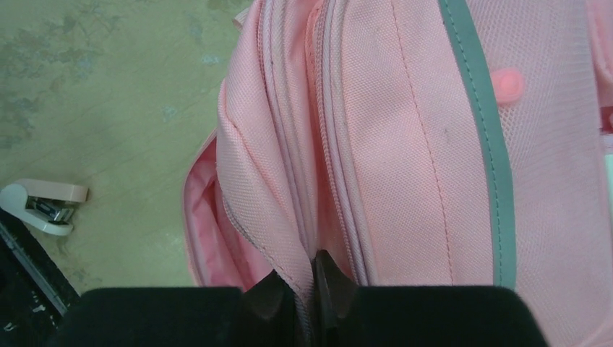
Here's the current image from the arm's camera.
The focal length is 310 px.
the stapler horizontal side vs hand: left
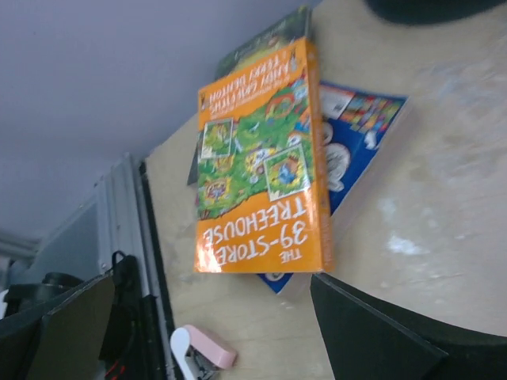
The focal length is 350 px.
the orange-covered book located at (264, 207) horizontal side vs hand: right
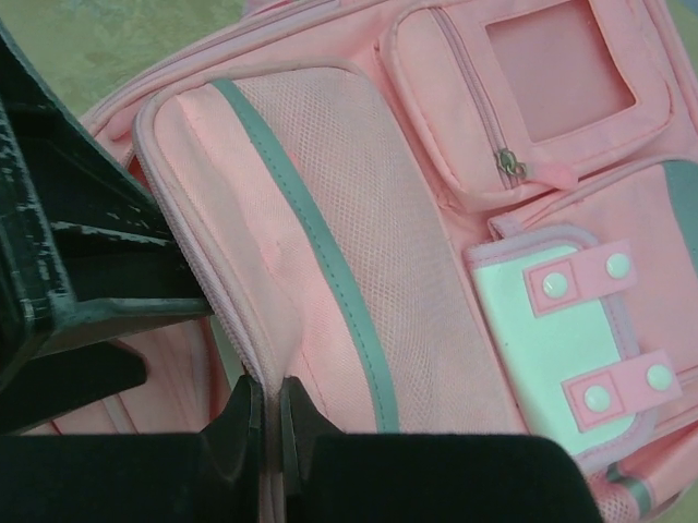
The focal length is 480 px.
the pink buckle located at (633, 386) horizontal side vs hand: right
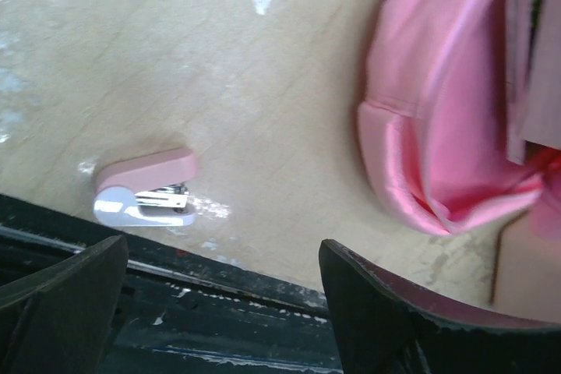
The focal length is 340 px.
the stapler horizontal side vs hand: left
